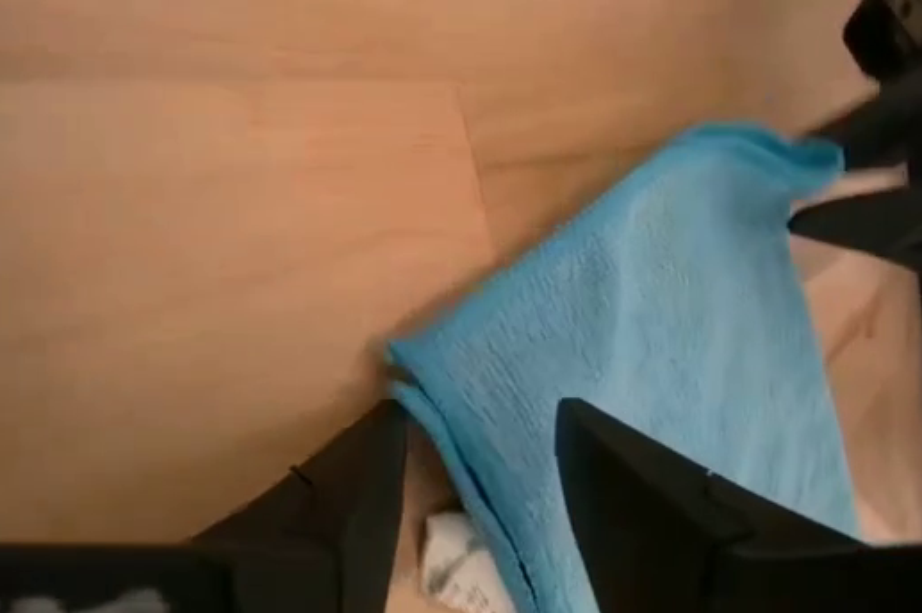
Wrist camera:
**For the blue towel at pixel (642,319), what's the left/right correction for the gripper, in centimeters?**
From here, 4.6 cm right.

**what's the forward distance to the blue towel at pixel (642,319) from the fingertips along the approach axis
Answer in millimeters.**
The blue towel at pixel (642,319) is 42 mm ahead.

